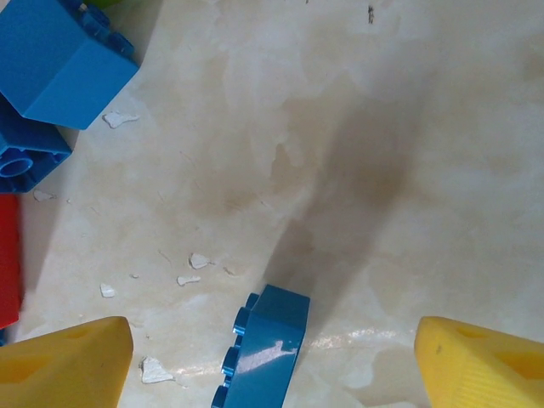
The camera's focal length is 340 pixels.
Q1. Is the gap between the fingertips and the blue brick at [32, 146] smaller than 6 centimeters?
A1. no

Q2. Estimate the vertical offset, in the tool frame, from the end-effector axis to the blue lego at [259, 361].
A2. down by 2.1 centimeters

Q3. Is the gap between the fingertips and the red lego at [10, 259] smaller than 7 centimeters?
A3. no

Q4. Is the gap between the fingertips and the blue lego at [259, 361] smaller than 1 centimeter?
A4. no

